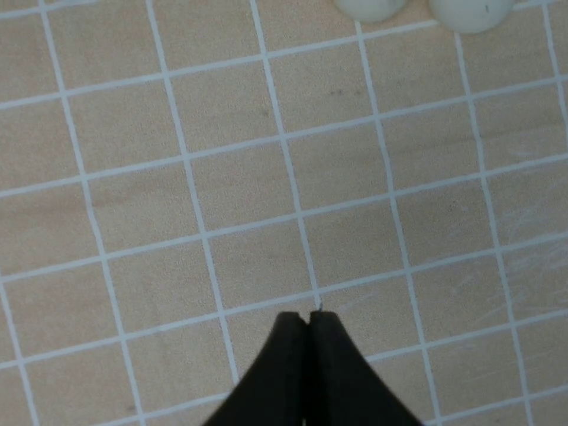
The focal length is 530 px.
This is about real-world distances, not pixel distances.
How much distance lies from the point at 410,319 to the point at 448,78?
12.3cm

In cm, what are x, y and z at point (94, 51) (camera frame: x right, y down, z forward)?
(-8.8, -7.5, 25.3)

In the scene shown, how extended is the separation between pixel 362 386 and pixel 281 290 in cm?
18.1

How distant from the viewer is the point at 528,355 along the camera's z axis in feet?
0.91

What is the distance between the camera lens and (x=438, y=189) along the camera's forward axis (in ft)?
0.89

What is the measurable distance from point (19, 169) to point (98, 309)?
0.244ft

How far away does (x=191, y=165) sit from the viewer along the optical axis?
0.26 m

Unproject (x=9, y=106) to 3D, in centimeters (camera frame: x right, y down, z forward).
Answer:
(-12.6, -4.9, 25.0)

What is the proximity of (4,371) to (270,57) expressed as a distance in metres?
0.19

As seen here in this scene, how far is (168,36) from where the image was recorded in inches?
10.07

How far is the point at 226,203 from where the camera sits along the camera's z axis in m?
0.26

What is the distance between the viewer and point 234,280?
26.1cm

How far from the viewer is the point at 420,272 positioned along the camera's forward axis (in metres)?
0.27

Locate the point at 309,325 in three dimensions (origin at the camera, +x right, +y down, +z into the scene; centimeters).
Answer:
(0.5, 2.3, 10.7)

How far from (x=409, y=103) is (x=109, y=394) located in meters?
0.20

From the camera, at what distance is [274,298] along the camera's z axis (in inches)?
10.37

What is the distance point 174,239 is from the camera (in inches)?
10.17

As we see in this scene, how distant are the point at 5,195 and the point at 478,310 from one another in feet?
0.78

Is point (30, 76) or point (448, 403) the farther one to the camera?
point (448, 403)
